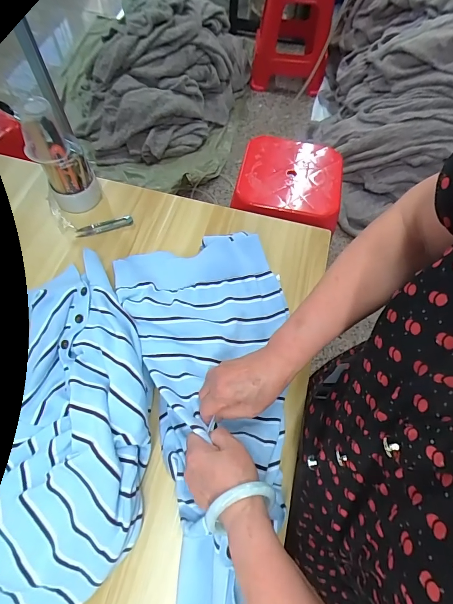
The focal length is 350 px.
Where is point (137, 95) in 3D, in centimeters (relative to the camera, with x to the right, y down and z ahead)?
(-43.0, -99.5, 167.8)

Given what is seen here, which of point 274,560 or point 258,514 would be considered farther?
point 258,514

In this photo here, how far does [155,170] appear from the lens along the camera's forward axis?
5.551ft

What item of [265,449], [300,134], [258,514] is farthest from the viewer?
[300,134]

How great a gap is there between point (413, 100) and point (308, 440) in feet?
5.229

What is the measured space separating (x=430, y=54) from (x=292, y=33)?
1.155 metres

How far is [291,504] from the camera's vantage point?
447mm

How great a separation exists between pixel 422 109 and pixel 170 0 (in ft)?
4.212

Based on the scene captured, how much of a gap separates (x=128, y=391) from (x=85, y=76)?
2.094m

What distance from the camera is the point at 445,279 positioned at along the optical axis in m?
0.189

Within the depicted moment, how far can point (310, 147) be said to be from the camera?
44.11 inches

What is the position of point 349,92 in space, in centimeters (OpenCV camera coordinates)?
(60.6, -102.8, 171.2)

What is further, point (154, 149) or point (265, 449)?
point (154, 149)

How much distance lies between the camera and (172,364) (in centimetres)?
48.4

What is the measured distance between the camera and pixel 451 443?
16.7 cm

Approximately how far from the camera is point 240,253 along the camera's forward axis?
1.784 ft

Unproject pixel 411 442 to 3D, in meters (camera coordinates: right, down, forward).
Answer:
(0.100, 0.076, 0.189)

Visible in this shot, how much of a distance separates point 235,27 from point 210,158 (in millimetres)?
1233

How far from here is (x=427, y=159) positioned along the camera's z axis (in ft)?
4.727

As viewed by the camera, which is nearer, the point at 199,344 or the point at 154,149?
the point at 199,344

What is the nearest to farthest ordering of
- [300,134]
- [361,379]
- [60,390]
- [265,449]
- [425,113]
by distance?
1. [361,379]
2. [265,449]
3. [60,390]
4. [425,113]
5. [300,134]

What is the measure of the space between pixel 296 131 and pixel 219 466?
80.16 inches

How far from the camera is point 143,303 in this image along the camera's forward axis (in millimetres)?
524
